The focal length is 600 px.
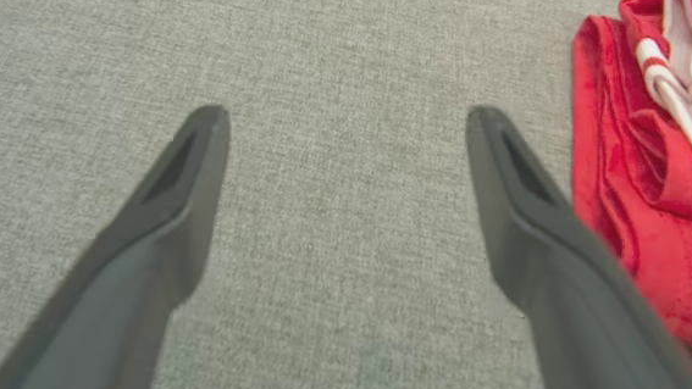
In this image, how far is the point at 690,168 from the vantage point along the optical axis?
0.553 feet

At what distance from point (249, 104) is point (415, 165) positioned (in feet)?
0.179

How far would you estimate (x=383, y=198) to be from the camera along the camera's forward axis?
0.574ft

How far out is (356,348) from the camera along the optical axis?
0.155 m

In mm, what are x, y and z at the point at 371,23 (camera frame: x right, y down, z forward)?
(10, -62, 211)

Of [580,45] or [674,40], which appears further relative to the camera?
[580,45]

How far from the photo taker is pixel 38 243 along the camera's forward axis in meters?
0.153

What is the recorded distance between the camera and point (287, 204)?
0.169 m

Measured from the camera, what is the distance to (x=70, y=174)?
16.3 centimetres

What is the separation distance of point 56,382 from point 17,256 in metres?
0.101

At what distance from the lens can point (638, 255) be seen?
0.156 meters

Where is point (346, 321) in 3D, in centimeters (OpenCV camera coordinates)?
(0.0, 3.1, 15.7)

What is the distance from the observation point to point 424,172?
0.181 m

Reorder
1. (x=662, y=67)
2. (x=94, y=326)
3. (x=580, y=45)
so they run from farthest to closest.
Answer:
(x=580, y=45) > (x=662, y=67) > (x=94, y=326)

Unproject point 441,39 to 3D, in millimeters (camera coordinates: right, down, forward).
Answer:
(35, -57, 213)

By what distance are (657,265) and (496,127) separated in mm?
84

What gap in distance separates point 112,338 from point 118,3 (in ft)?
0.524

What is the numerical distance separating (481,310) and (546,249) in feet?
0.288

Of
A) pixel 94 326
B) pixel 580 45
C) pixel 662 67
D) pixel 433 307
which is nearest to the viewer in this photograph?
pixel 94 326

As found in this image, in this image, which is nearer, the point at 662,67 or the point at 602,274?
the point at 602,274

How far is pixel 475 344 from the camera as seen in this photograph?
0.525 feet
